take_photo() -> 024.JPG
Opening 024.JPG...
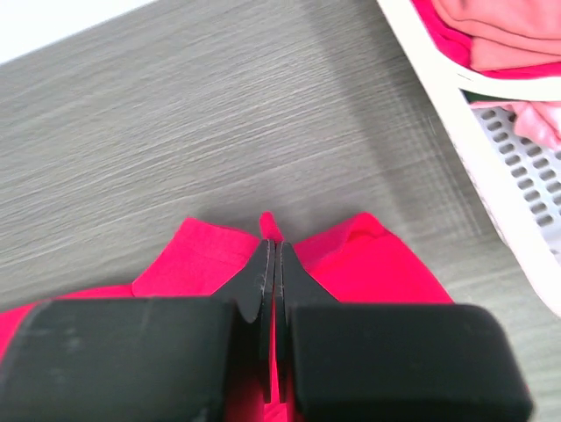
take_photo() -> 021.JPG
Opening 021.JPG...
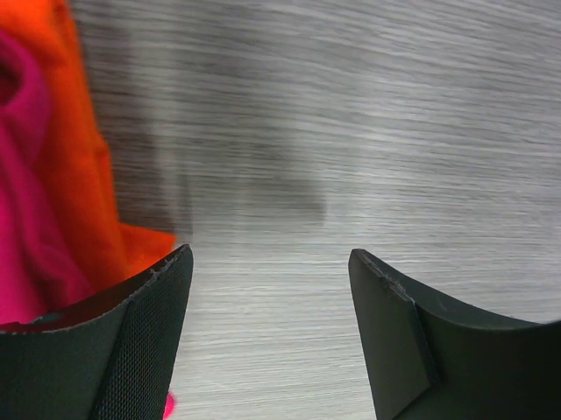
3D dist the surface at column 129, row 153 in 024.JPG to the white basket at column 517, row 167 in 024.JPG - 32 cm.
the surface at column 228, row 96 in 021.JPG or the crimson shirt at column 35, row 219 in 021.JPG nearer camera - The crimson shirt at column 35, row 219 in 021.JPG.
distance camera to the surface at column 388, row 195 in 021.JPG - 17 cm.
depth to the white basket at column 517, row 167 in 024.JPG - 25 cm.
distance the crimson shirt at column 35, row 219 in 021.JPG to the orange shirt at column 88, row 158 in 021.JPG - 3 cm.
